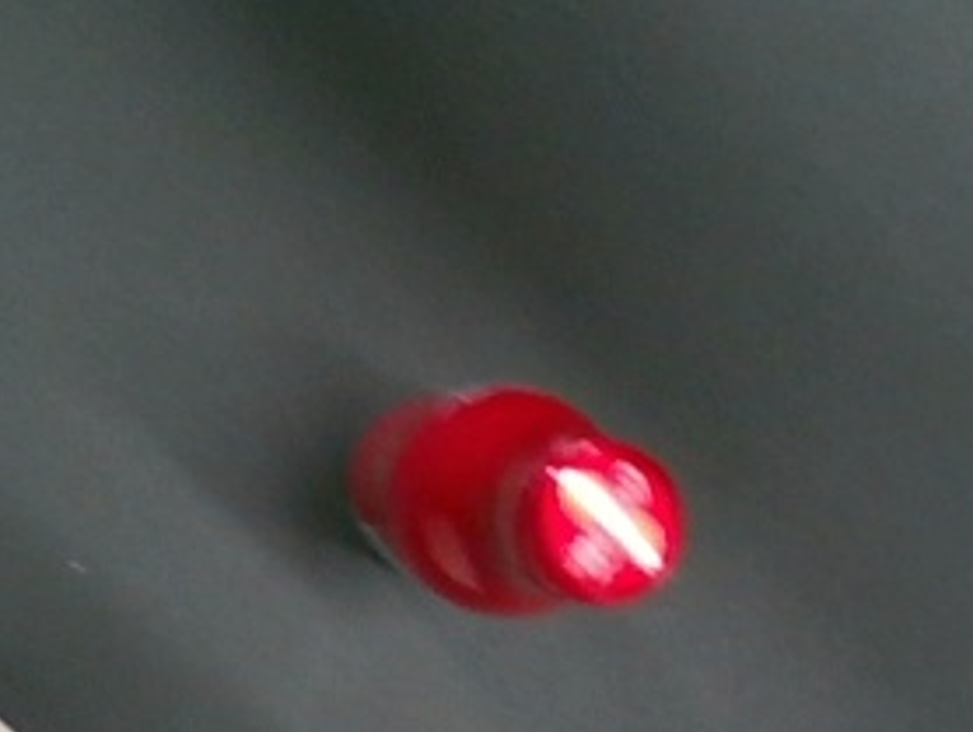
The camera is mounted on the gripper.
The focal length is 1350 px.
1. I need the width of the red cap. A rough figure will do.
3 centimeters
